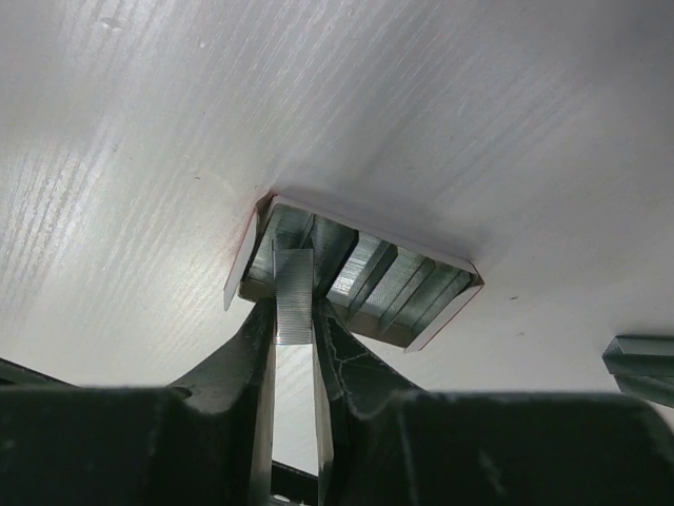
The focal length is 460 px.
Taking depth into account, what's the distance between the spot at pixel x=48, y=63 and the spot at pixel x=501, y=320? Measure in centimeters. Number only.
16.1

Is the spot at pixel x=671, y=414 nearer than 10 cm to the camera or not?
No.

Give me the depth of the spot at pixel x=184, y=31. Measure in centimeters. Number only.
10.2

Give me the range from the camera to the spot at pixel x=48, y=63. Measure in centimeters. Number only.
10.7

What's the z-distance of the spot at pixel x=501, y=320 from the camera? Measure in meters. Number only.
0.169

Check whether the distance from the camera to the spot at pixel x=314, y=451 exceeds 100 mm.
Yes.

